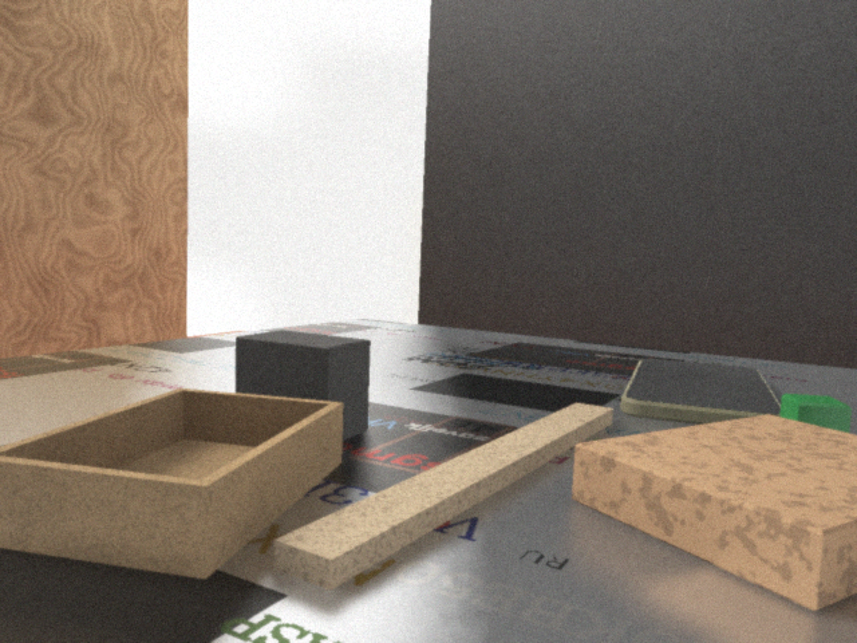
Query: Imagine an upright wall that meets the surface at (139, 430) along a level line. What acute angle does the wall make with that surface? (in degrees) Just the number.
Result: 0
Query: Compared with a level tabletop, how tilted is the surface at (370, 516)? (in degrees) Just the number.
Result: 0
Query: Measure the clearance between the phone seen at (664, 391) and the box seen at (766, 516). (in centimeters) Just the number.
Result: 5
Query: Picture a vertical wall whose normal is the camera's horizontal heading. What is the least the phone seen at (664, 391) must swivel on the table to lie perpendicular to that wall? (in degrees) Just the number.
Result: 20
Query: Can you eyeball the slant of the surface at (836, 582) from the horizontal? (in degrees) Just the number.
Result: 90
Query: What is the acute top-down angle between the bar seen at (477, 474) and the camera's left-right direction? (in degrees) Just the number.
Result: 58
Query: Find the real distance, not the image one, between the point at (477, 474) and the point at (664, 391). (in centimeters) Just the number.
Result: 17
